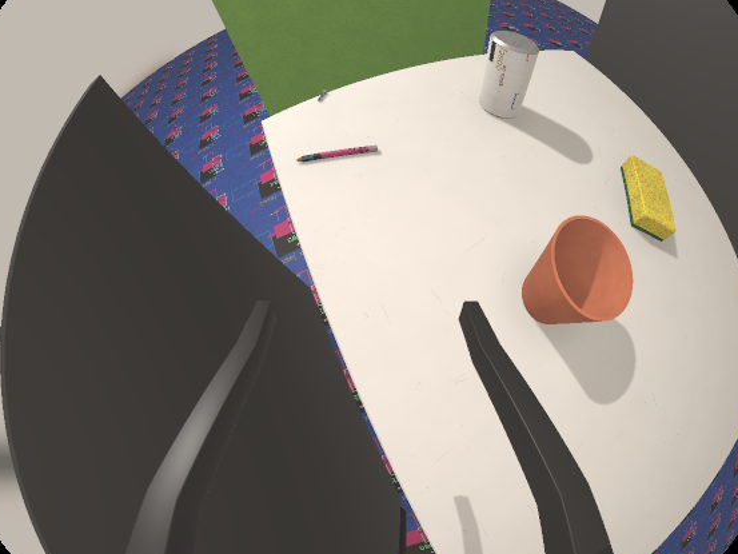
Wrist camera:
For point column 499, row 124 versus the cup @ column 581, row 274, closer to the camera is the cup @ column 581, row 274.
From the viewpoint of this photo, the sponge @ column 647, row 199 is 23.5 centimetres away.
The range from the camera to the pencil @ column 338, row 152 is 33.4 centimetres.
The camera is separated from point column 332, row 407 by 68.7 centimetres.
